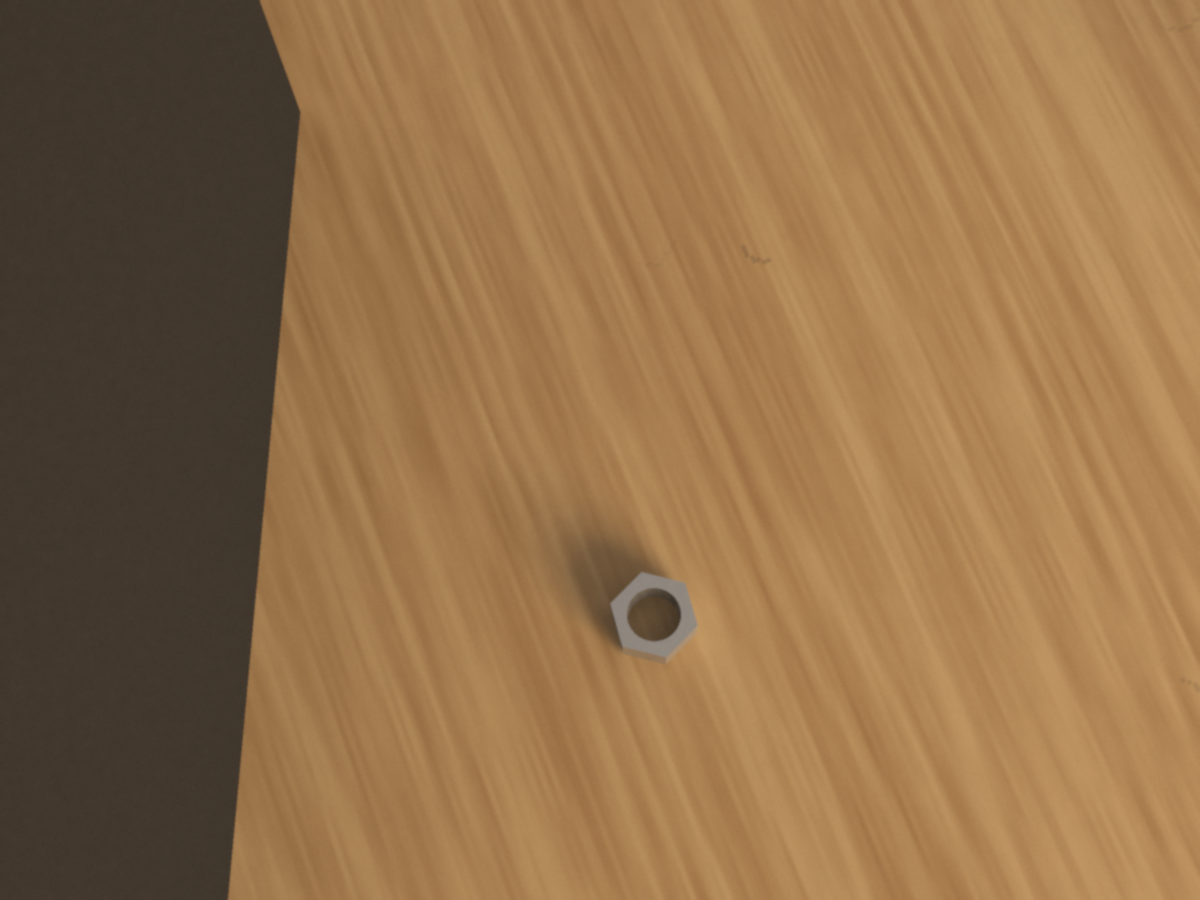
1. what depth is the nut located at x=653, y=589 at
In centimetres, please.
The nut located at x=653, y=589 has a depth from the camera of 33 cm.
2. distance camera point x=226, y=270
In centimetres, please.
In this image, the depth of point x=226, y=270 is roughly 30 cm.
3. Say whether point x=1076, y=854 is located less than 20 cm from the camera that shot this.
no
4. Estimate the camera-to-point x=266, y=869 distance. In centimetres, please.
The estimated depth of point x=266, y=869 from the camera is 32 cm.
